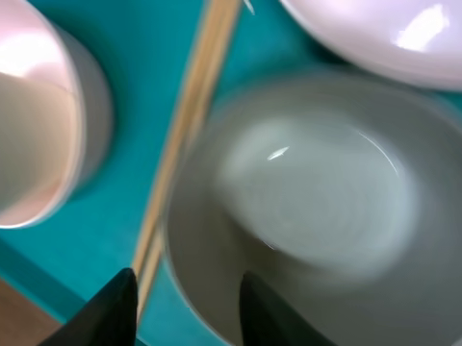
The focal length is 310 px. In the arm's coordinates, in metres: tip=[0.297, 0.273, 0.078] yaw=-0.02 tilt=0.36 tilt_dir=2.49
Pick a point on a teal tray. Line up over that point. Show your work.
Teal tray: pixel (58, 259)
Where the gripper would land: (225, 214)
Gap right in the image ≈ -0.120 m
Gap up in the image ≈ -0.052 m
Image right, in the arm's axes = (cos(yaw), sin(yaw)) = (cos(-0.02), sin(-0.02)) = (1.000, -0.020)
Image up, in the arm's axes = (-sin(yaw), cos(yaw)) = (0.020, 1.000)
Move = gap right × image right + gap up × image up = -0.120 × (1.000, -0.020) + (-0.052) × (0.020, 1.000) = (-0.121, -0.050) m
New position = tip + move = (0.297, 0.273) + (-0.121, -0.050) = (0.176, 0.223) m
Distance to move = √((-0.121)² + (-0.050)²) = 0.131 m
Lined up to begin with (within 0.02 m)? 0.131 ≥ 0.02, so no
